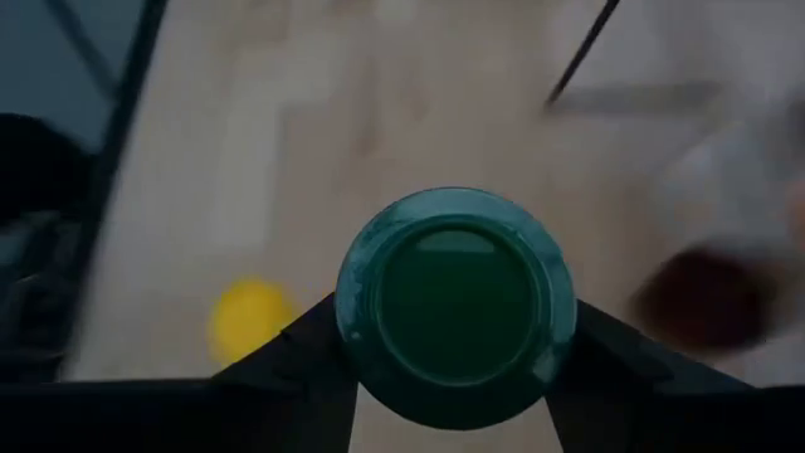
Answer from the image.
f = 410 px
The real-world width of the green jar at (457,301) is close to 4.3 cm.
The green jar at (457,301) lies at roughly 7.3 cm from the camera.
